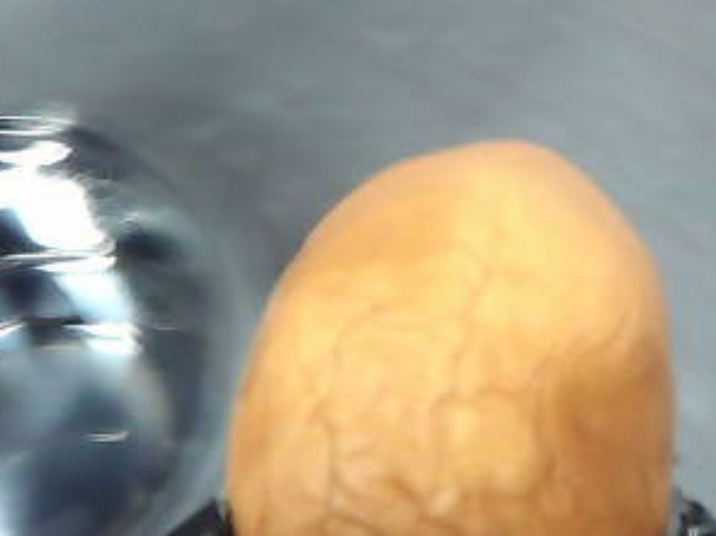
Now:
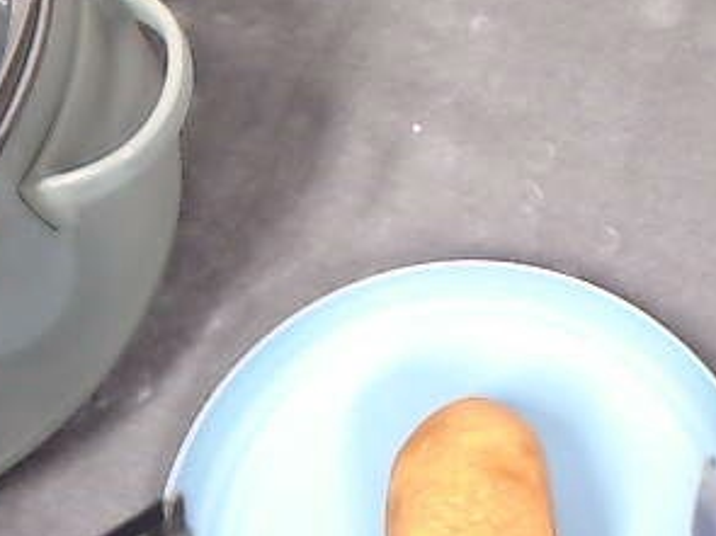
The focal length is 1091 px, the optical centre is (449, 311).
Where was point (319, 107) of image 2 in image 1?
hidden
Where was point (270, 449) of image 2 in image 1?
out of view
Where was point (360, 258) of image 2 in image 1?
out of view
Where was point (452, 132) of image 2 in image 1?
hidden
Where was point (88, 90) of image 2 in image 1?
hidden
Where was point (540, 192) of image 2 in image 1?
out of view
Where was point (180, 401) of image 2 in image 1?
out of view
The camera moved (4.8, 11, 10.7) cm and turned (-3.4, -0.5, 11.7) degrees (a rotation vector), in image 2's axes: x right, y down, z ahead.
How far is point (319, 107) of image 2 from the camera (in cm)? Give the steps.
Same point in image 1: hidden, so can't triangulate
Depth by eye ≈ 44.1 cm
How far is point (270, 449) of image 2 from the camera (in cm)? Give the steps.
Same point in image 1: out of view, so can't triangulate
Depth by eye ≈ 37.6 cm
